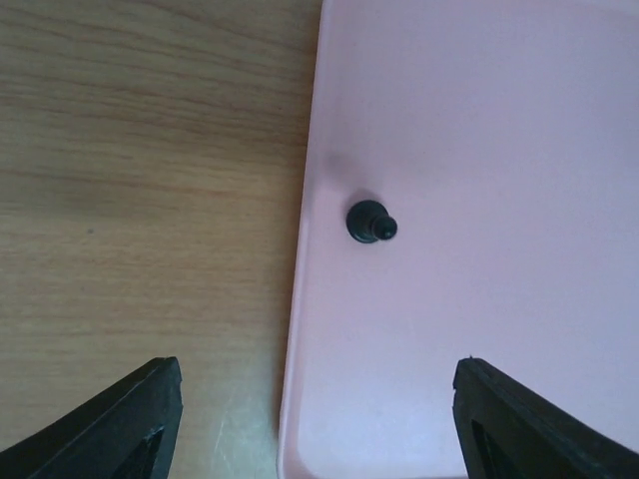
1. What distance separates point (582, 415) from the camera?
Roughly 181 millimeters.
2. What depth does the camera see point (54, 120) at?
The depth is 122 millimeters.
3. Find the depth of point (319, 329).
Close to 148 millimeters.
